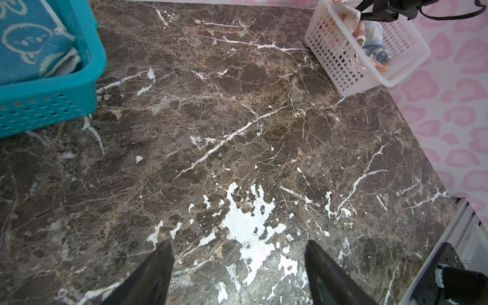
To get the teal basket at (39, 103) out of the picture by the longest sideways route, do I slide it left or right?
[A] right [B] left
A
Panning which way, left or right, would carry the teal basket at (39, 103) out of view before it ever reaches the centre?
[A] right [B] left
A
Would pulling the blue towel at (38, 40) to the left bring it closer to the centre of the photo?
[A] no [B] yes
A
